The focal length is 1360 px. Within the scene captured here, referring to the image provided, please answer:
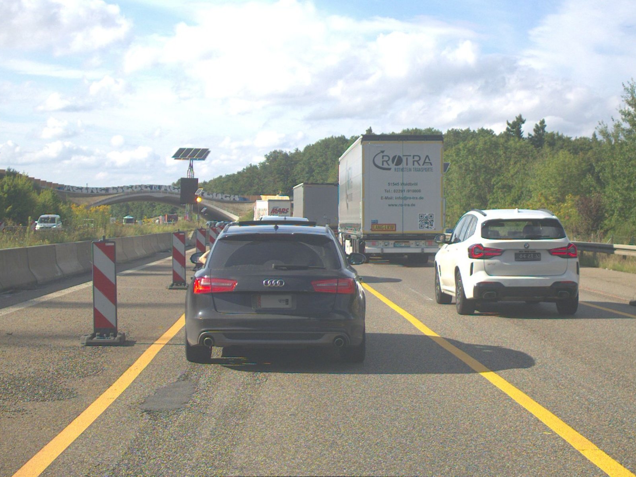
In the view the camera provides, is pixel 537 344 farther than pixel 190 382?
Yes

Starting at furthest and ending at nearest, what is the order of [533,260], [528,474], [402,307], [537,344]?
[402,307]
[533,260]
[537,344]
[528,474]

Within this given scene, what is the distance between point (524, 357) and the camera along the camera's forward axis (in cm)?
1496

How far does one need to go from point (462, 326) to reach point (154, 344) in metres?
5.08

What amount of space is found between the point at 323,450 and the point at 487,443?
1.12m

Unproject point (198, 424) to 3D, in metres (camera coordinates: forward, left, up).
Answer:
(10.08, 0.89, -1.37)

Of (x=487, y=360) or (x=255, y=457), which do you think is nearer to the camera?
(x=255, y=457)

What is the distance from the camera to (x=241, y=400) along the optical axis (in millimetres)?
11426

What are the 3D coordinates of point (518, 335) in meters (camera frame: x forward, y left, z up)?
(17.92, -2.64, -1.27)

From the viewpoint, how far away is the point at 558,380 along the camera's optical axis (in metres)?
13.1

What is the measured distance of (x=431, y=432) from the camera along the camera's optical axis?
9.62m

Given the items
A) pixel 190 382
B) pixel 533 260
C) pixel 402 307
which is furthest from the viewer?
pixel 402 307

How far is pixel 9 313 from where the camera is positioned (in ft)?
67.6

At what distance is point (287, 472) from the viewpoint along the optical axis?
8140 millimetres

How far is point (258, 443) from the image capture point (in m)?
9.25

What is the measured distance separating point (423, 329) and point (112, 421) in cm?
909

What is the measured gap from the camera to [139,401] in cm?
1130

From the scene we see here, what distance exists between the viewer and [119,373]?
13.3 metres

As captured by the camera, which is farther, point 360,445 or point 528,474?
point 360,445

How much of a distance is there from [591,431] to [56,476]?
3972 millimetres

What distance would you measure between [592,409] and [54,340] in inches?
295

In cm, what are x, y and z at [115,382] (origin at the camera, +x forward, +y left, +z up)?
(1240, 184, -131)

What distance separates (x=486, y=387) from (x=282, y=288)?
2.16 meters
